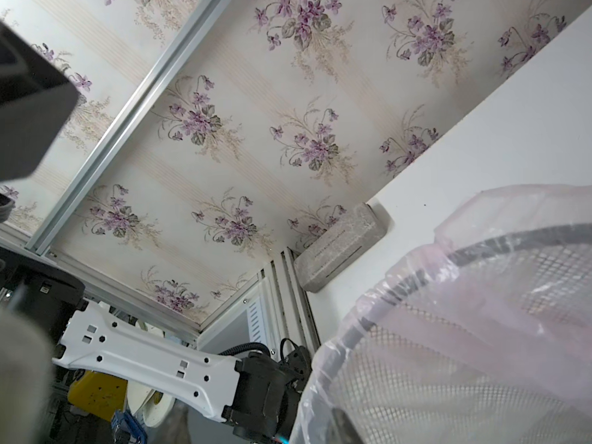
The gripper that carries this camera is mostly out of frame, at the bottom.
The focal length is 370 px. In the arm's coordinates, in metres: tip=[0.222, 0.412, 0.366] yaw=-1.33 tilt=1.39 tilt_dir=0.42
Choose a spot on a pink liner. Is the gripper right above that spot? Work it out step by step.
Pink liner: pixel (576, 316)
Where the gripper would land: below the picture
Error right in the picture ≈ 0.074 m
Error up in the picture ≈ 0.062 m
Picture right, in the arm's axes = (cos(yaw), sin(yaw)) = (cos(-1.33), sin(-1.33)) = (0.238, -0.971)
Picture up, in the arm's axes = (-sin(yaw), cos(yaw)) = (0.971, 0.238)
Move = error right × picture right + error up × picture up = 0.074 × (0.238, -0.971) + 0.062 × (0.971, 0.238) = (0.078, -0.057) m
New position = tip + move = (0.222, 0.412) + (0.078, -0.057) = (0.300, 0.355) m
Length of the move = √(0.078² + (-0.057)²) = 0.097 m
Lined up (within 0.02 m)? 0.097 ≥ 0.02, so no
